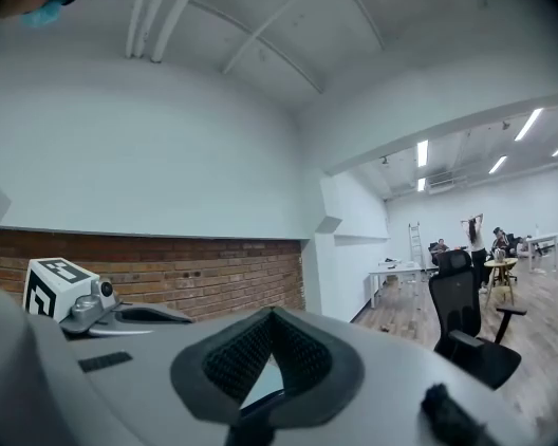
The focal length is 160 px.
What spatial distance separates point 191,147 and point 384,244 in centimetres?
620.9

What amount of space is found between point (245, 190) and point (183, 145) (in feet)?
1.758

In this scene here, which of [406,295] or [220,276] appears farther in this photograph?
[406,295]

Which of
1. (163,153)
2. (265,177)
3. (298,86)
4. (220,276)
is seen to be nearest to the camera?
(163,153)

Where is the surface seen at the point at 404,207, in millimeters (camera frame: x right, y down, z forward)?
(4873, -637, 5376)

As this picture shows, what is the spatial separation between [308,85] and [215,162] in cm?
158.2

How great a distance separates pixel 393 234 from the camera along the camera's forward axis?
18.395ft

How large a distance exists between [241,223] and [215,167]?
0.432 metres

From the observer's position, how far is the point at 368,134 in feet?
4.462

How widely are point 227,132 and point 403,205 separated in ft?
22.202

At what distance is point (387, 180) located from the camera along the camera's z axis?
462.1cm

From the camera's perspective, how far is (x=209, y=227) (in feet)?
3.033

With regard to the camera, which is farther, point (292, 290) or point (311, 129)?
point (311, 129)

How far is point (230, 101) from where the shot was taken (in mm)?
1248

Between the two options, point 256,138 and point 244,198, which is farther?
point 256,138

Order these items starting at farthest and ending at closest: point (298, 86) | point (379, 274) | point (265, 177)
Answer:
point (379, 274)
point (298, 86)
point (265, 177)

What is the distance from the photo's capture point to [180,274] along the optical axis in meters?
0.845

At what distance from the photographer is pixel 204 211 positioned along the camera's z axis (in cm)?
91.9

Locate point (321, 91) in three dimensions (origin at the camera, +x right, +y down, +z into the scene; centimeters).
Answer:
(54.8, -165.5, 167.7)

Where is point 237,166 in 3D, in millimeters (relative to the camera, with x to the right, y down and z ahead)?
(-315, -434, 1167)

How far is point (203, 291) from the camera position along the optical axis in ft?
3.024

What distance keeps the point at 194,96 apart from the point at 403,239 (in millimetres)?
7142

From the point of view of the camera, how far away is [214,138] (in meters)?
1.059
